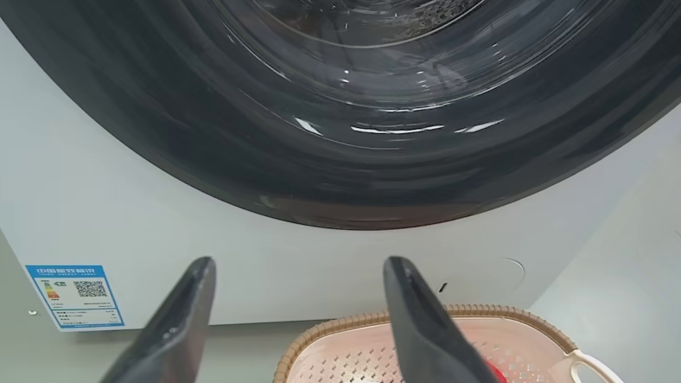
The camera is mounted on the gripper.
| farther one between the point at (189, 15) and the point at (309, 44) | point at (309, 44) |
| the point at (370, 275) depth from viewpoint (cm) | 47.2 |
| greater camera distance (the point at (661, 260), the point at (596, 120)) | point at (661, 260) |
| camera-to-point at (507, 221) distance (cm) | 45.9 |
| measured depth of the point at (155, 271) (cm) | 41.1 |
